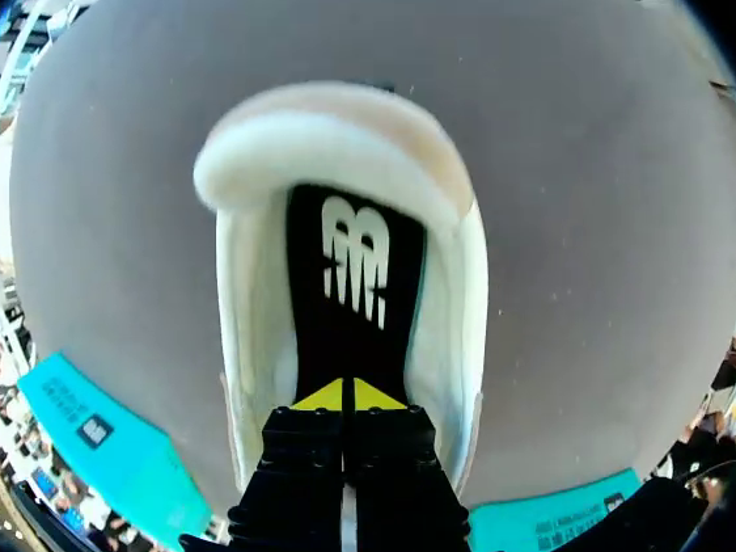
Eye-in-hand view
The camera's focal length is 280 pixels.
### Point column 368, row 219 or point column 468, row 125: which one is nearer the camera?
point column 368, row 219

### Which is more close to camera, point column 342, row 235 or point column 139, row 110?
point column 342, row 235

### What distance is there between the black insole at pixel column 352, row 282 and point column 390, row 252?
about 0.9 inches

### Quick one: point column 164, row 262 or the black insole at pixel column 352, row 282, which is farther out from the camera?
point column 164, row 262

### What's the depth to point column 390, row 252?
about 4.4 inches

### Could you estimate how far point column 377, row 230 is from the camera?
about 4.3 inches

